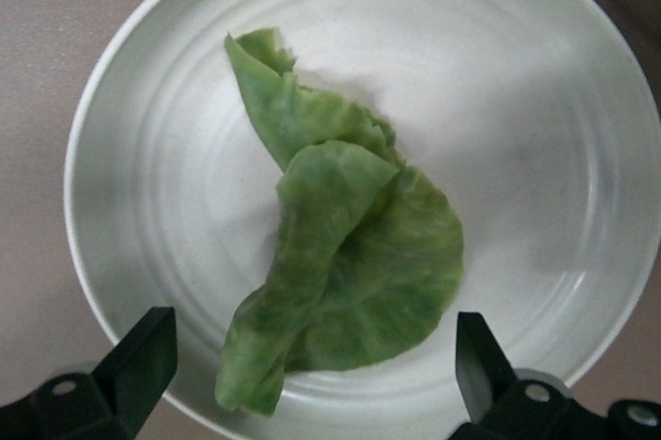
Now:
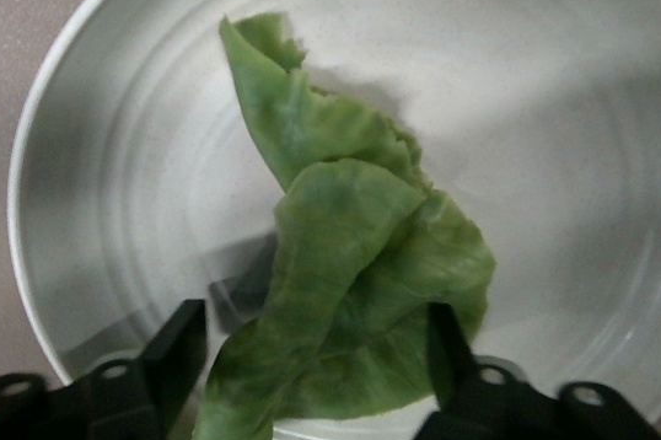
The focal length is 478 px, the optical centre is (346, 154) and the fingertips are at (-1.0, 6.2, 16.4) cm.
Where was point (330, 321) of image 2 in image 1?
[326, 276]
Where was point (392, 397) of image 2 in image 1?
[385, 349]
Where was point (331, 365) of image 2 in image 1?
[330, 320]
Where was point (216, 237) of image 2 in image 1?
[230, 216]
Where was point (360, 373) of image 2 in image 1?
[356, 327]
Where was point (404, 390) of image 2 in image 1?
[396, 342]
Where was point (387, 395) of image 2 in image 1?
[381, 347]
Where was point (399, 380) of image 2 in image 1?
[391, 333]
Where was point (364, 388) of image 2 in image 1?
[360, 342]
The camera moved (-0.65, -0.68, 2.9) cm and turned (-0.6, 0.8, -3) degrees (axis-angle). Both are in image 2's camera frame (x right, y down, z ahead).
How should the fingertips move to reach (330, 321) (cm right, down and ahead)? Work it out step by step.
In image 1: (326, 276)
Lens distortion: small
With the camera's turn undone = (326, 276) rotated by (0.6, -0.8, 3) degrees = (313, 269)
Shift in y = 269 − 321 = -52 px
Pixels from centre = 269 − 154 = 115 px
Depth = (focal length × move down − pixels from centre × move ahead) ÷ shift = (478 × (-0.68) − 115 × 2.9) ÷ (-52) = (-325.04 − 333.5) ÷ (-52) = -658.54 ÷ (-52) = 12.7 cm
Right of the camera = (x − centre x) × depth ÷ focal length = (330 − 346) × 12.7 ÷ 478 = -0.4 cm
Down from the camera = (y − centre y) × depth ÷ focal length = (321 − 154) × 12.7 ÷ 478 = 4.4 cm
Offset = (right, down, depth) − fingertips = (-0.4, 4.4, 12.7) − (-1.0, 6.2, 16.4) = (0.6, -1.8, -3.7) cm
Would the fingertips close on that exact spot? no
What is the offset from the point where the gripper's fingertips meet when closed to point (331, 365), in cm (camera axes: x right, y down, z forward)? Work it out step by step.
In image 1: (330, 320)
Lens distortion: small
With the camera's turn undone = (330, 320) rotated by (0.6, -0.8, 3) degrees = (315, 313)
Shift in y = 313 − 365 = -52 px
Pixels from centre = 313 − 154 = 159 px
Depth = (focal length × move down − pixels from centre × move ahead) ÷ shift = (478 × (-0.68) − 159 × 2.9) ÷ (-52) = (-325.04 − 461.1) ÷ (-52) = -786.14 ÷ (-52) = 15.1 cm
Right of the camera = (x − centre x) × depth ÷ focal length = (331 − 346) × 15.1 ÷ 478 = -0.5 cm
Down from the camera = (y − centre y) × depth ÷ focal length = (365 − 154) × 15.1 ÷ 478 = 6.7 cm
Offset = (right, down, depth) − fingertips = (-0.5, 6.7, 15.1) − (-1.0, 6.2, 16.4) = (0.5, 0.5, -1.3) cm
Would the fingertips close on that exact spot? yes
